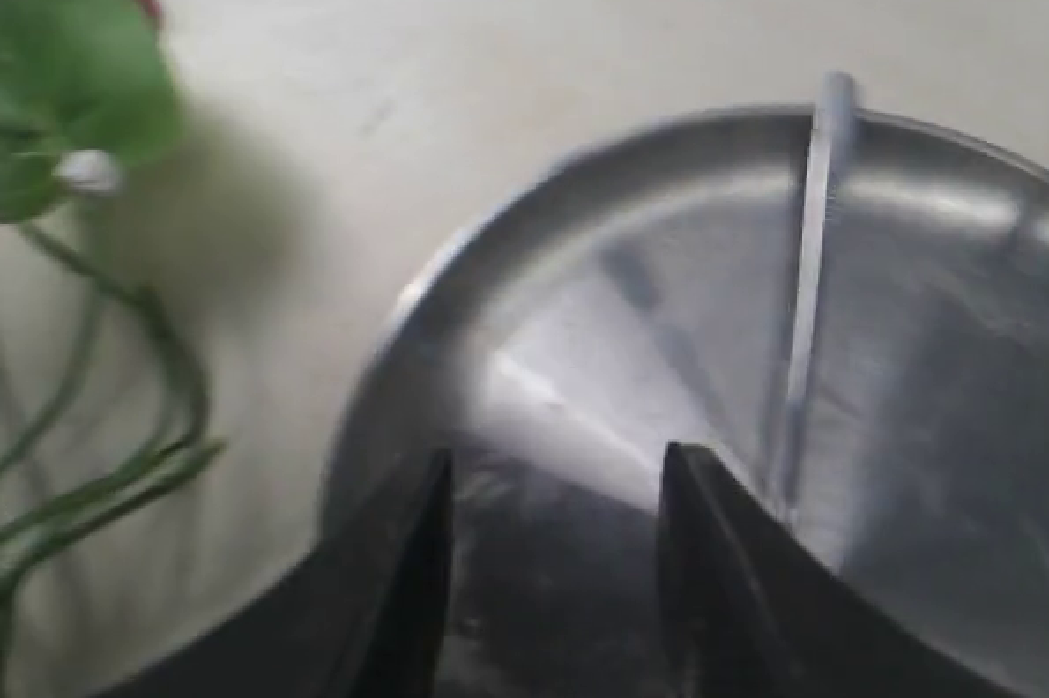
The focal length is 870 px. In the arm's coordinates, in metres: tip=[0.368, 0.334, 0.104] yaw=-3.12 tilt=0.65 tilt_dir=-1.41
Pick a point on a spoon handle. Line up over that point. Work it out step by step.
Spoon handle: pixel (806, 304)
Going straight down, the gripper lands at: (595, 516)
Offset right in the picture ≈ 0.057 m
Offset up in the picture ≈ 0.057 m
Picture right, in the arm's axes = (cos(yaw), sin(yaw)) = (cos(-3.12), sin(-3.12)) = (-1.000, -0.022)
Picture up, in the arm's axes = (-sin(yaw), cos(yaw)) = (0.022, -1.000)
Move = offset right × picture right + offset up × picture up = 0.057 × (-1.000, -0.022) + 0.057 × (0.022, -1.000) = (-0.056, -0.058) m
New position = tip + move = (0.368, 0.334) + (-0.056, -0.058) = (0.312, 0.276) m
Length of the move = √((-0.056)² + (-0.058)²) = 0.081 m
Lined up to begin with (within 0.02 m)? 0.081 ≥ 0.02, so no
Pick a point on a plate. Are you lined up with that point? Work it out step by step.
Plate: pixel (988, 348)
Going straight down, the gripper lands at: (595, 516)
Offset right in the picture ≈ 0.105 m
Offset up in the picture ≈ 0.045 m
Picture right, in the arm's axes = (cos(yaw), sin(yaw)) = (cos(-3.12), sin(-3.12)) = (-1.000, -0.022)
Picture up, in the arm's axes = (-sin(yaw), cos(yaw)) = (0.022, -1.000)
Move = offset right × picture right + offset up × picture up = 0.105 × (-1.000, -0.022) + 0.045 × (0.022, -1.000) = (-0.104, -0.047) m
New position = tip + move = (0.368, 0.334) + (-0.104, -0.047) = (0.264, 0.287) m
Length of the move = √((-0.104)² + (-0.047)²) = 0.114 m
Lined up (within 0.02 m)? 0.114 ≥ 0.02, so no
